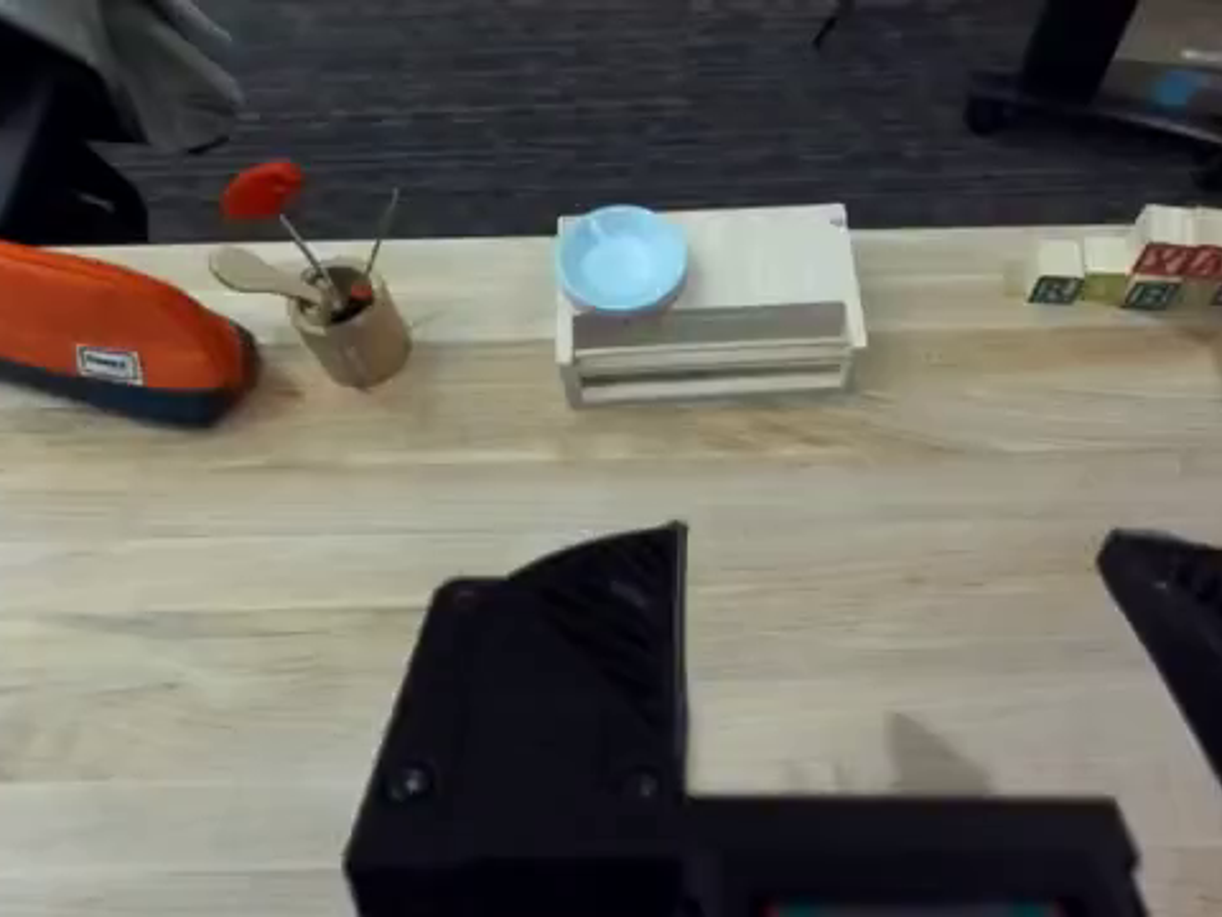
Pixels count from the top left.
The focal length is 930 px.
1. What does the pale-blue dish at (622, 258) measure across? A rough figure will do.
Around 8 cm, I'd say.
